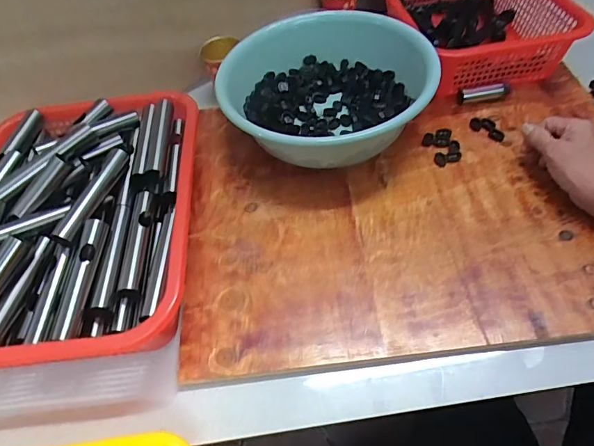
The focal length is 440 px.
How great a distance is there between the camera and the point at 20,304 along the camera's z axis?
0.481 metres

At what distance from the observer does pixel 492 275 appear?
501mm

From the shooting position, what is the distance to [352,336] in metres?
0.473

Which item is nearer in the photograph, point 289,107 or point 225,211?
point 225,211

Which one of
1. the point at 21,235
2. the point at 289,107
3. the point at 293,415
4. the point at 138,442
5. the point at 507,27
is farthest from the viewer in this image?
the point at 507,27

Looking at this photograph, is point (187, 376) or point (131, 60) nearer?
point (187, 376)

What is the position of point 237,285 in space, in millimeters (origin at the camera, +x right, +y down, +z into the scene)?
(-71, 75, 518)

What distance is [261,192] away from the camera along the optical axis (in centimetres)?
60.2

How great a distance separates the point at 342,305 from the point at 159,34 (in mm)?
530

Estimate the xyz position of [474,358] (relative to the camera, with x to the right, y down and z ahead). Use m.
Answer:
(0.182, 0.139, 0.448)

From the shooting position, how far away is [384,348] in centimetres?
46.2

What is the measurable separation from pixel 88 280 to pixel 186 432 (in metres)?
0.189

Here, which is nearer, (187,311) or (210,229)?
(187,311)

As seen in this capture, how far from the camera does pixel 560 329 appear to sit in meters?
0.453

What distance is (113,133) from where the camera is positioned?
22.54 inches

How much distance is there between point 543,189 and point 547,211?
38mm

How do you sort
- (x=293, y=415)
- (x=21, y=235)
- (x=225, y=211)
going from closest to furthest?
1. (x=293, y=415)
2. (x=21, y=235)
3. (x=225, y=211)

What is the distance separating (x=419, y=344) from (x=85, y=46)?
24.54 inches

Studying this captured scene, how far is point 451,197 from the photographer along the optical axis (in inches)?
22.52

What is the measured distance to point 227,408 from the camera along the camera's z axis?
17.75 inches

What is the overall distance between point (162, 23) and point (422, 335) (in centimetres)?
60.7

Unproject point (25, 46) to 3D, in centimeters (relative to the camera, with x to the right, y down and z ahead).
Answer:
(-37.3, -24.3, 59.7)

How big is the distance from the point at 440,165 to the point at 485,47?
0.176m
